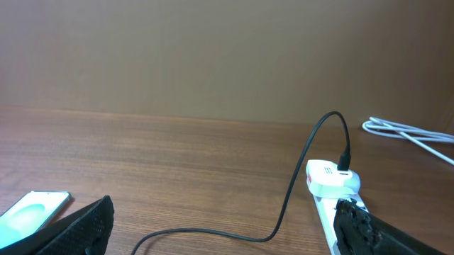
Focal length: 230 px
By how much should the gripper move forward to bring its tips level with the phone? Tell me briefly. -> 6.5 in.
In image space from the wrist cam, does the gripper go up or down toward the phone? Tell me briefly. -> In the picture, down.
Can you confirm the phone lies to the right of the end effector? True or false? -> False.
